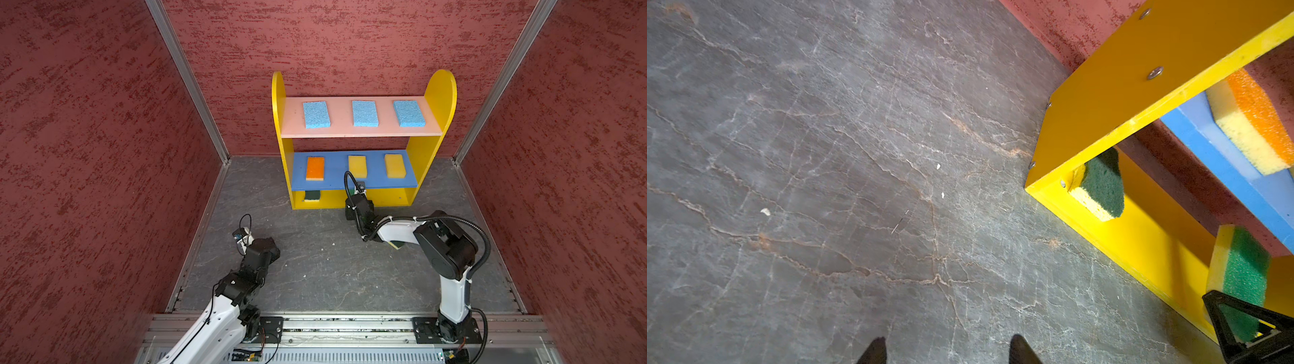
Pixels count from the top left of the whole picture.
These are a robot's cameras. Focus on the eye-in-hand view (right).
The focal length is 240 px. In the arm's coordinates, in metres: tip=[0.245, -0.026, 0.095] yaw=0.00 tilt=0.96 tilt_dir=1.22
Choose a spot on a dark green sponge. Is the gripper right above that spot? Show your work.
Dark green sponge: at (1104, 183)
Spot straight below the gripper: (888, 340)
Error right in the picture ≈ 0.248 m
Error up in the picture ≈ 0.160 m
Picture right, in the arm's axes = (cos(yaw), sin(yaw)) = (cos(0.00), sin(0.00)) = (1.000, 0.000)
Picture up, in the arm's axes = (-sin(yaw), cos(yaw)) = (0.000, 1.000)
Move = error right × picture right + error up × picture up = 0.248 × (1.000, 0.000) + 0.160 × (0.000, 1.000) = (0.248, 0.160) m
Goal = tip + move = (0.245, -0.026) + (0.248, 0.160) = (0.493, 0.134) m
Distance to move = √(0.248² + 0.160²) = 0.295 m
Lined up (within 0.02 m)? 0.295 ≥ 0.02, so no
